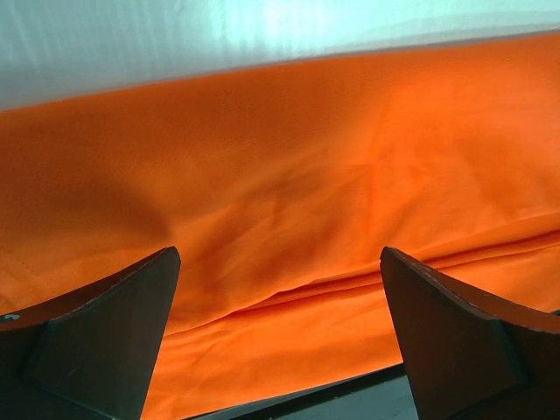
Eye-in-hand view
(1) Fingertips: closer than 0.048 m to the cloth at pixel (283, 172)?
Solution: yep
